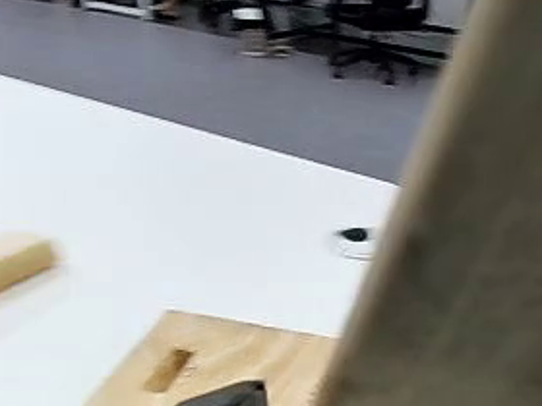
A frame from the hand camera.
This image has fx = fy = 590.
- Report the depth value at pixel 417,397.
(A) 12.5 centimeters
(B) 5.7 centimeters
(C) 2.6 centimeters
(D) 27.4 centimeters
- B
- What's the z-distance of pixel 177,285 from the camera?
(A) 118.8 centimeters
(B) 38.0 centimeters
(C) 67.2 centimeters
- B
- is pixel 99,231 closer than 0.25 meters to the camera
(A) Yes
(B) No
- B
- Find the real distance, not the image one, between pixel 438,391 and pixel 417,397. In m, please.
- 0.002 meters
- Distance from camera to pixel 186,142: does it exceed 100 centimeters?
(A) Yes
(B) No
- B
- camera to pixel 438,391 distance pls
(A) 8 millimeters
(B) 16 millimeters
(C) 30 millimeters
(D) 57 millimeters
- D
